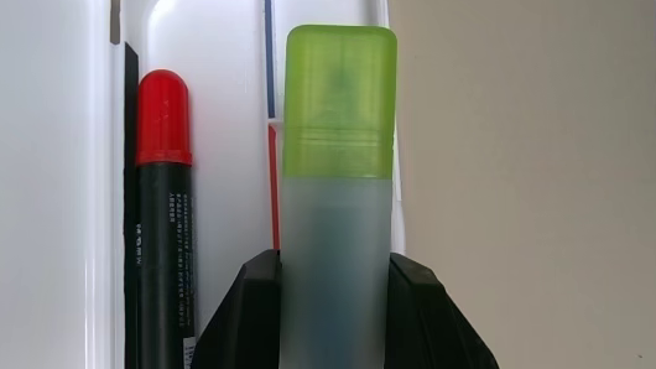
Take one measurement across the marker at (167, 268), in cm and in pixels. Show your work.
True span ~ 1.6 cm
Edge pixels: (141, 269), (192, 268)
Span in pixels = sqrt((192 - 141)**2 + (269 - 268)**2) = 51 px
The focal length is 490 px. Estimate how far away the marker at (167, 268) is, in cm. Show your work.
Depth = focal length * true span / span in pixels = 490 * 1.6 / 51 = 15.4 cm
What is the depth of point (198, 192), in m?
0.160
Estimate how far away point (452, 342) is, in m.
0.086
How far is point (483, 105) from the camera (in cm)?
15.4
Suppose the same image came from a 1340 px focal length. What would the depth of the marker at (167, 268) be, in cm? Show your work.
Depth = focal length * true span / span in pixels = 1340 * 1.6 / 51 = 42.0 cm
